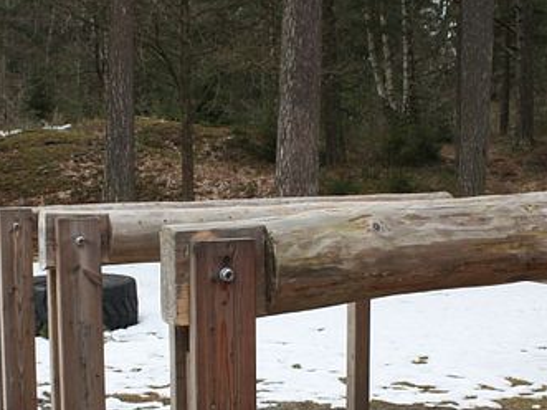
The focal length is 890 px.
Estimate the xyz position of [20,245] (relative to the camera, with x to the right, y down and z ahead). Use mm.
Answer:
(-1130, 182, 3982)

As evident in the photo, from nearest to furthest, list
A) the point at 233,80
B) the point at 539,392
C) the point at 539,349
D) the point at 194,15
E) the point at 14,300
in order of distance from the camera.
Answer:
the point at 14,300
the point at 539,392
the point at 539,349
the point at 194,15
the point at 233,80

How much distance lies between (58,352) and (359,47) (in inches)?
885

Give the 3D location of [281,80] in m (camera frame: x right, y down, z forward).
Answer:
(0.10, -1.50, 10.99)

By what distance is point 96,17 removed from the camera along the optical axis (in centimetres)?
1792

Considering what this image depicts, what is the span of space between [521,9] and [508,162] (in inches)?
146

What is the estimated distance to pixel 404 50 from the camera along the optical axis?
24622 mm

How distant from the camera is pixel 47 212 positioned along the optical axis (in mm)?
3583

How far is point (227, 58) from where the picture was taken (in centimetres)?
1627

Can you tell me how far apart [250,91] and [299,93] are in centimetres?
1183

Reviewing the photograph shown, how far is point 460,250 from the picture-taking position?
233 centimetres

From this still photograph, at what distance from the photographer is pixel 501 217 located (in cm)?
242

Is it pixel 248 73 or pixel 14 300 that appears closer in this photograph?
pixel 14 300

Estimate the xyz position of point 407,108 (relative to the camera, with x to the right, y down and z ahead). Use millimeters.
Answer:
(3299, -2367, 22354)

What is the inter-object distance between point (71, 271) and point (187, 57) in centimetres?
1357

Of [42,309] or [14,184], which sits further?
[14,184]

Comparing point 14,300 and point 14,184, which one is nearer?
point 14,300

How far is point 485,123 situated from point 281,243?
13003 mm

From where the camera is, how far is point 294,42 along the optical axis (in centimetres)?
1064

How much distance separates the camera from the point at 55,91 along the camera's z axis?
24568 mm

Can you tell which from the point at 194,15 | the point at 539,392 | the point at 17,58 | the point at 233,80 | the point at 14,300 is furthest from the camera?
the point at 17,58

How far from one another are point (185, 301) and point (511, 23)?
24.2 metres

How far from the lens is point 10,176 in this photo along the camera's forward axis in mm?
19528
